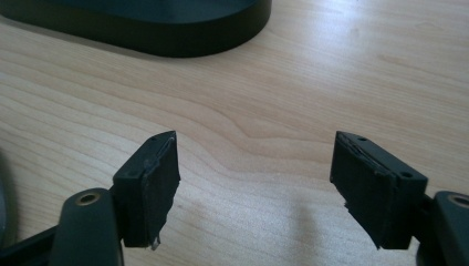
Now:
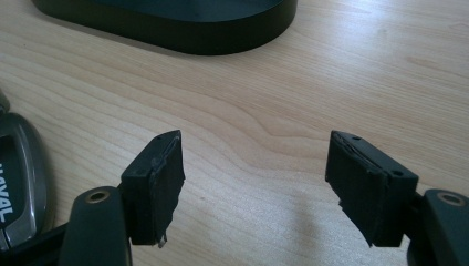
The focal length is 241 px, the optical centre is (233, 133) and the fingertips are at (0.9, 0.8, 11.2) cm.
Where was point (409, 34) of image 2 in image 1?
[380, 33]
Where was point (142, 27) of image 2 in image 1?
[112, 29]
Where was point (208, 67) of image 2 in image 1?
[183, 69]
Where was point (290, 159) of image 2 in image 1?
[269, 160]
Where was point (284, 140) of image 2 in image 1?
[263, 141]
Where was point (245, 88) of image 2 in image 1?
[221, 90]
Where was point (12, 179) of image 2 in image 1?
out of view
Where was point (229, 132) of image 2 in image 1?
[206, 136]
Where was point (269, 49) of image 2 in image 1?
[244, 50]
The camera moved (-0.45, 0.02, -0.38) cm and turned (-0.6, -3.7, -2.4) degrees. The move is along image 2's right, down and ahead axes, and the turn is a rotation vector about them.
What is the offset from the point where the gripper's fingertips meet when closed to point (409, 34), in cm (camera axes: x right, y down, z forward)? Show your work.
In image 1: (380, 33)
Lens distortion: small
With the camera's turn undone = (380, 33) rotated by (0.6, 3.7, 2.4) degrees = (407, 32)
Shift in x = 407 - 409 = -2 px, too small to triangulate
Estimated depth ≈ 20.0 cm
Right of the camera ≈ 14.8 cm
Down from the camera ≈ -8.3 cm
From the fingertips = (right, down, depth) - fingertips = (14.8, -8.3, 20.0) - (0.9, 0.8, 11.2) = (13.9, -9.1, 8.8) cm
Between the fingers? no
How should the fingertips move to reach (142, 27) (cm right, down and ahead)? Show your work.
In image 1: (112, 29)
Lens distortion: small
With the camera's turn undone = (112, 29) rotated by (0.6, 3.7, 2.4) degrees = (135, 25)
Shift in x = 135 - 142 = -7 px, too small to triangulate
Estimated depth ≈ 19.3 cm
Right of the camera ≈ -7.4 cm
Down from the camera ≈ -8.6 cm
From the fingertips = (right, down, depth) - fingertips = (-7.4, -8.6, 19.3) - (0.9, 0.8, 11.2) = (-8.3, -9.4, 8.1) cm
Between the fingers? no
